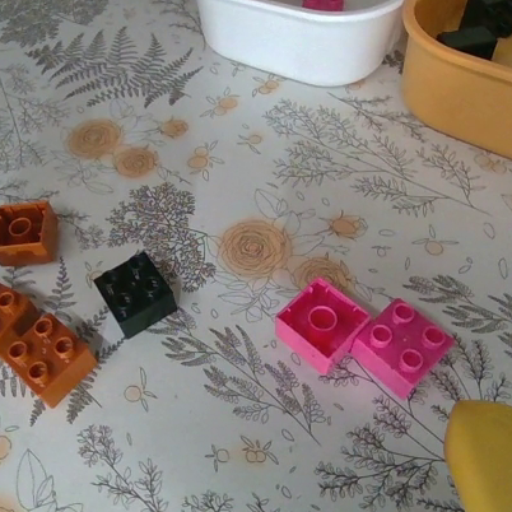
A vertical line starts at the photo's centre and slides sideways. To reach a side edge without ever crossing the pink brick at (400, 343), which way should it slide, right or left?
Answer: Left
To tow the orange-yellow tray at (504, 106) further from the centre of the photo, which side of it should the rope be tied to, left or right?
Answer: Right
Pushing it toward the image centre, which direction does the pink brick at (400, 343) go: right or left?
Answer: Left
